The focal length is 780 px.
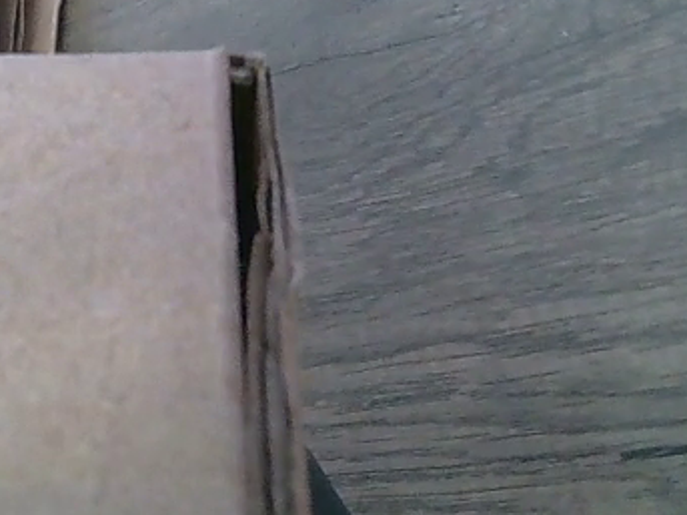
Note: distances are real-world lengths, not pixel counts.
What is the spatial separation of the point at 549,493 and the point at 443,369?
38 millimetres

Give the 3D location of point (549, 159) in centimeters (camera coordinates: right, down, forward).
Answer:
(5.4, -2.6, 21.6)

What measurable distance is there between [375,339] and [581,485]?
0.062 metres

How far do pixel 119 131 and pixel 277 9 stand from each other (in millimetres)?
250

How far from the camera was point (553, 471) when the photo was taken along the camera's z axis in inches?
7.24

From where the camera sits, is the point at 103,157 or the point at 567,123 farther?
the point at 567,123

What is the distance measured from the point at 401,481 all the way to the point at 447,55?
127mm

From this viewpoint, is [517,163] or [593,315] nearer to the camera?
[593,315]

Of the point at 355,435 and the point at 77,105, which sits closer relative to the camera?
the point at 77,105

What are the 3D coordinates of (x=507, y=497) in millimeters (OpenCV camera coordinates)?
(36, 54, 186)

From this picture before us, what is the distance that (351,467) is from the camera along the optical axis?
204mm

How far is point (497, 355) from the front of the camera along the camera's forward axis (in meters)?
0.200

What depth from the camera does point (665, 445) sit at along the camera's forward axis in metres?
0.177

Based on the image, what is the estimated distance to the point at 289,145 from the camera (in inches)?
10.12

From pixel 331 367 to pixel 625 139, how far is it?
96 mm

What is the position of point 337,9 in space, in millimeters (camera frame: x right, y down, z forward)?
(-2, -88, 274)

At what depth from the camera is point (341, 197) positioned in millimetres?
240

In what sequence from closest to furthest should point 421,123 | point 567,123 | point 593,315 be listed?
point 593,315
point 567,123
point 421,123

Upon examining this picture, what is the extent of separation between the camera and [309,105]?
10.29 inches

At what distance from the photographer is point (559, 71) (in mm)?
225

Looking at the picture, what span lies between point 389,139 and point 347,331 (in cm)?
6.2

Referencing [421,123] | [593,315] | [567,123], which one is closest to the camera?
[593,315]

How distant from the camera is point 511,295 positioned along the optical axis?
0.205 meters
